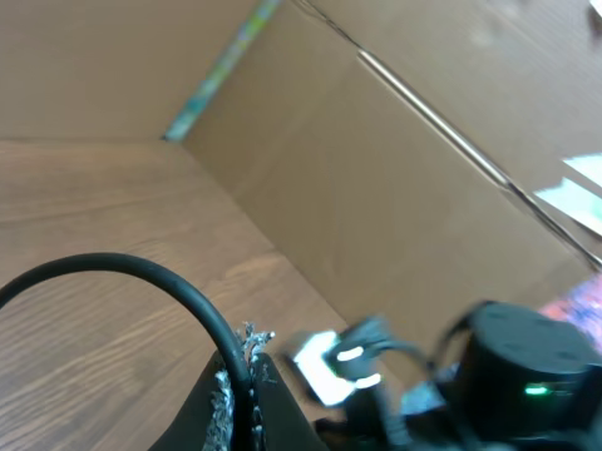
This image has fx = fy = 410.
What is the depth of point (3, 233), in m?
0.525
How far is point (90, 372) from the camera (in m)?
0.469
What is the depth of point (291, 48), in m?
0.894
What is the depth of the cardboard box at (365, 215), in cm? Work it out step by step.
True span: about 41.9 cm
Edges: (308, 277), (442, 134)
Apparent span = sqrt((442 - 308)^2 + (277 - 134)^2) = 196 px
Distance = focal length * true span / apparent span = 410 * 41.9 / 196 = 87.6 cm
